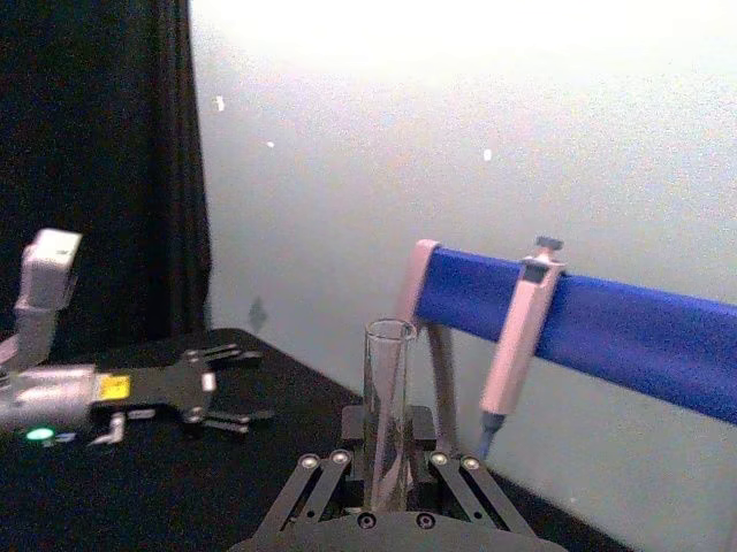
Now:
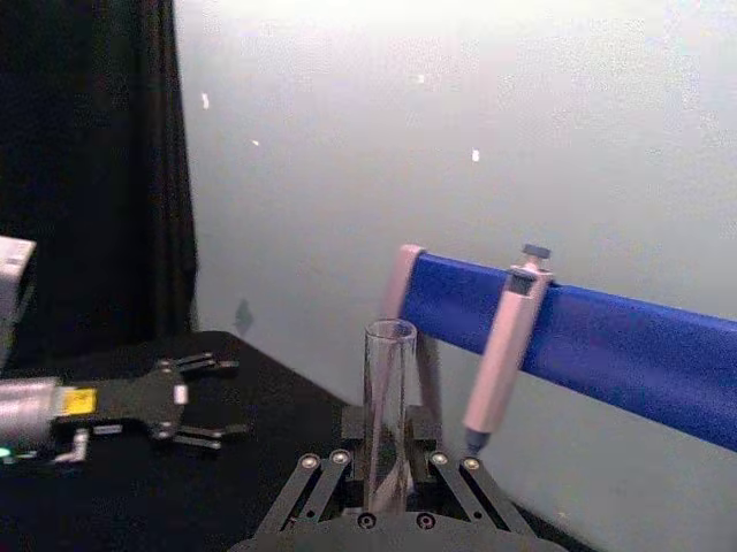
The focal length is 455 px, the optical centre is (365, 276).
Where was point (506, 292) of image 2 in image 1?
[520, 282]
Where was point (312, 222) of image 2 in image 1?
[327, 220]
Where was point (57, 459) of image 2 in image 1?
[94, 441]
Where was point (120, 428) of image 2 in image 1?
[153, 413]
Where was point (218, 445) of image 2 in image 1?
[245, 429]
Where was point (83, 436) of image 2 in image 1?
[119, 419]
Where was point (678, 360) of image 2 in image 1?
[684, 343]
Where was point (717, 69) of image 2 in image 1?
[721, 70]
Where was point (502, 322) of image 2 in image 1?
[517, 310]
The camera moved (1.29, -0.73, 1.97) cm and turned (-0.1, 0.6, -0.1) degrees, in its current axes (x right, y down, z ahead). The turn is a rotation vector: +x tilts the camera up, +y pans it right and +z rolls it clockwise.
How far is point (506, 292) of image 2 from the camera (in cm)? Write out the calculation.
In image 1: (520, 282)
Lens distortion: small
Without the rotation = (520, 282) rotated by (0.1, -0.6, 0.1) degrees = (515, 281)
Disparity in y = 281 - 292 = -11 px
Pixels from centre = 281 - 276 = 5 px
Depth = (focal length × move down - pixels from centre × move ahead) / disparity = (455 × (-0.73) - 5 × 1.97) / (-11) = (-332.15 - 9.85) / (-11) = -342 / (-11) = 31.1 cm
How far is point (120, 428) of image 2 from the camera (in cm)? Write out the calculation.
In image 1: (153, 413)
Lens distortion: small
Without the rotation = (153, 413) rotated by (0.1, -0.6, 0.1) degrees = (147, 412)
Disparity in x = 147 - 120 = 27 px
Pixels from centre = 147 - 365 = -218 px
Depth = (focal length × move right - pixels from centre × move ahead) / disparity = (455 × 1.29 - (-218) × 1.97) / 27 = (586.95 - (-429.46)) / 27 = 1016.41 / 27 = 37.6 cm
